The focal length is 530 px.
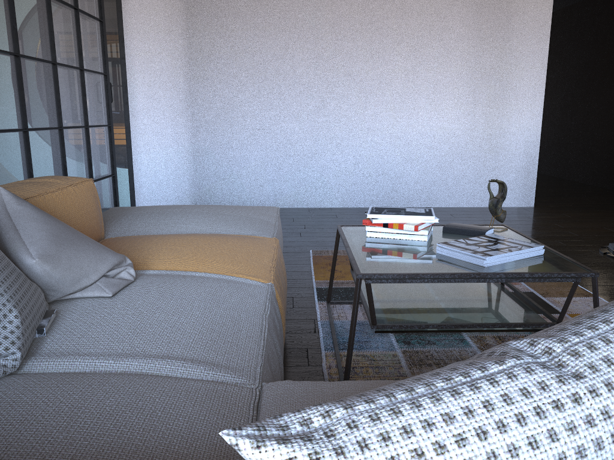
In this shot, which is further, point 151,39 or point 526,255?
point 151,39

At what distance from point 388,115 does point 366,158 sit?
17.8 inches

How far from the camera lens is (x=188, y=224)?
2.52 m

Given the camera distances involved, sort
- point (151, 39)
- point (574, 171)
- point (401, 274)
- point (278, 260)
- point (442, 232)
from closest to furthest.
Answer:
point (401, 274) < point (278, 260) < point (442, 232) < point (151, 39) < point (574, 171)

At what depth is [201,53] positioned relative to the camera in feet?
16.1

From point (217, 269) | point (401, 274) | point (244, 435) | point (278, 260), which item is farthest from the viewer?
point (278, 260)

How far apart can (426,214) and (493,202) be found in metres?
0.36

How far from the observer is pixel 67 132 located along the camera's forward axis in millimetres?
3303

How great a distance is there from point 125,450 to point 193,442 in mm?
105

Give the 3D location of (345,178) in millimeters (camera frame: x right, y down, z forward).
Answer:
(379, -536, 5209)

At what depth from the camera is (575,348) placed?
41 centimetres

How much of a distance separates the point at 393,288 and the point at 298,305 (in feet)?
1.81

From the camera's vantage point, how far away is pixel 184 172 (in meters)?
5.16

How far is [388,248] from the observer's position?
197 centimetres

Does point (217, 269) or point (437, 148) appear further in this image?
point (437, 148)

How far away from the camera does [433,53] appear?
497cm

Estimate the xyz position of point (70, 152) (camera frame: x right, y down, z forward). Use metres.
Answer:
(-1.49, -0.51, 3.35)

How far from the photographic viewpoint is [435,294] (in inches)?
82.8

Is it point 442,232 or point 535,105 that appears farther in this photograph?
point 535,105

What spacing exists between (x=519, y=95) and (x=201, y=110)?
3029 millimetres

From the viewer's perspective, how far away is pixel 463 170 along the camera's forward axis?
5217mm

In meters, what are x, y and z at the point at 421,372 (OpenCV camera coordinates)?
(0.40, 0.49, 1.86)

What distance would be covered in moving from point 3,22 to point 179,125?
2.49m
